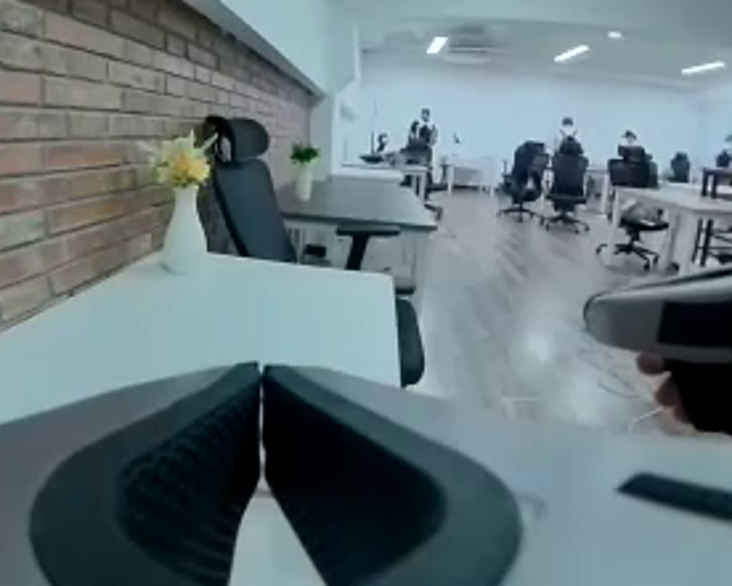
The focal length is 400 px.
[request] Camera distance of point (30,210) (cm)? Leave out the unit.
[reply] 49.6
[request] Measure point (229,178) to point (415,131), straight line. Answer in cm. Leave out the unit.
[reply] 436.1
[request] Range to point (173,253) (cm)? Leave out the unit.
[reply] 82.0
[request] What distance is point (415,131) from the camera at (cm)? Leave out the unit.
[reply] 493.5
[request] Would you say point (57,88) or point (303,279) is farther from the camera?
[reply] point (303,279)
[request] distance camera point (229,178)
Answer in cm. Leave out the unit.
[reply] 106.8
